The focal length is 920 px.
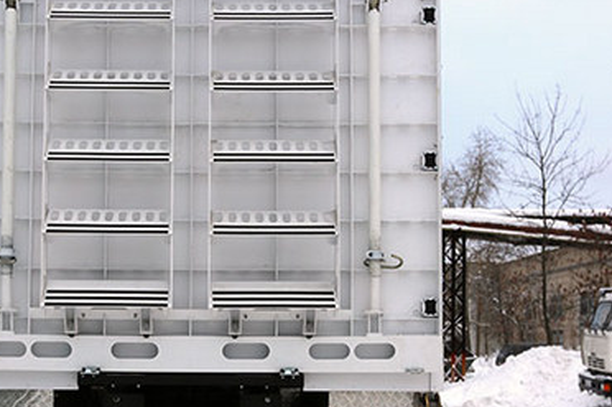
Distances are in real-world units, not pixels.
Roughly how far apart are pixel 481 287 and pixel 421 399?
54.4 metres

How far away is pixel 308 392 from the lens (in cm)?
514

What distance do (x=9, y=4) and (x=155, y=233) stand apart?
149 cm

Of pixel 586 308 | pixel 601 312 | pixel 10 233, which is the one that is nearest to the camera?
pixel 10 233

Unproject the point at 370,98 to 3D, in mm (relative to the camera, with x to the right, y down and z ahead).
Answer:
(344, -564, 5045)

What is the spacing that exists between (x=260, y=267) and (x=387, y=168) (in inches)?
34.6

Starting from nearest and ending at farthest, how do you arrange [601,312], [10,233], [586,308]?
[10,233]
[601,312]
[586,308]

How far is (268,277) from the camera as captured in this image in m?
4.89

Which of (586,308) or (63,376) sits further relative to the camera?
(586,308)

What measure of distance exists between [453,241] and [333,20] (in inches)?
1026

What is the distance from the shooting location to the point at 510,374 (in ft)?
79.8

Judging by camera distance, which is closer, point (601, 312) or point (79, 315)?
point (79, 315)

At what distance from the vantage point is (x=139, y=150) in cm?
483

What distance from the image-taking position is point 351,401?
4920 mm

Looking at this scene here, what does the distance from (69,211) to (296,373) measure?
1.47m

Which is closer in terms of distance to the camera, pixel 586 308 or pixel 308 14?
pixel 308 14

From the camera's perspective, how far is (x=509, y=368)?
81.9ft

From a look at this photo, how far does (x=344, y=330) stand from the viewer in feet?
16.1

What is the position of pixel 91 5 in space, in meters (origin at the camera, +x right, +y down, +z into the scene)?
(-1.16, -1.07, 4.94)

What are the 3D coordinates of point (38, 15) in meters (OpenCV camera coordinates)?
(-1.47, -1.03, 4.98)

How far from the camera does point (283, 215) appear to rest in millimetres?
4867

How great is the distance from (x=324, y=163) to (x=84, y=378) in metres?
1.70

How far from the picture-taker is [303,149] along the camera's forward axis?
493cm
